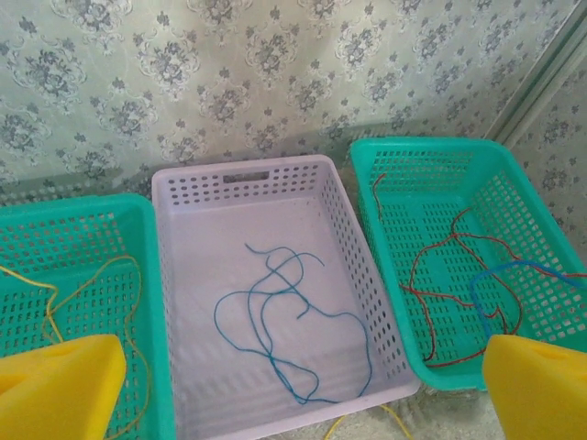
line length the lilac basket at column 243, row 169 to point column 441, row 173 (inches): 13.0
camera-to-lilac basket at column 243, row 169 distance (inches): 20.0
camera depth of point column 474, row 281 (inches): 20.9
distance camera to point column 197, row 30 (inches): 14.6
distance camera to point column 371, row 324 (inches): 17.8
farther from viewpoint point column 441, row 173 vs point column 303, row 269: point column 441, row 173
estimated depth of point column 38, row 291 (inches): 17.7
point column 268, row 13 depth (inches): 15.1
